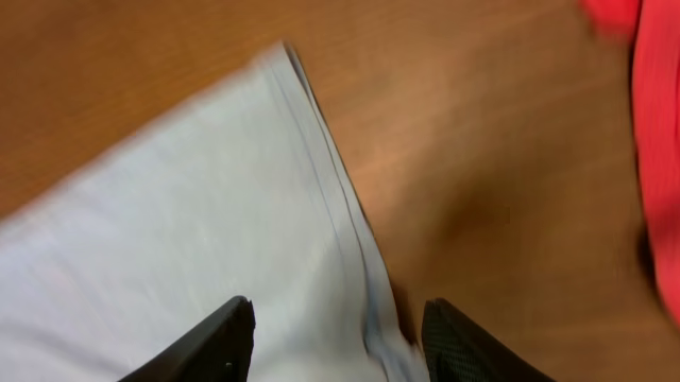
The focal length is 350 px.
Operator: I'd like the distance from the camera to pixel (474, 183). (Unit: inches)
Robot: 5.5 in
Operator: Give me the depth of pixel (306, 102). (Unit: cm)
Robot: 15.7 cm
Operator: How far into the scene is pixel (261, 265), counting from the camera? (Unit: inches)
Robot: 6.5 in
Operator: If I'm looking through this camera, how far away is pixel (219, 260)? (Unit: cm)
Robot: 17.1 cm
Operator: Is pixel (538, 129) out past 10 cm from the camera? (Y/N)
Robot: Y
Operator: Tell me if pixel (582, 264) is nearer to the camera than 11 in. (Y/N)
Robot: Y
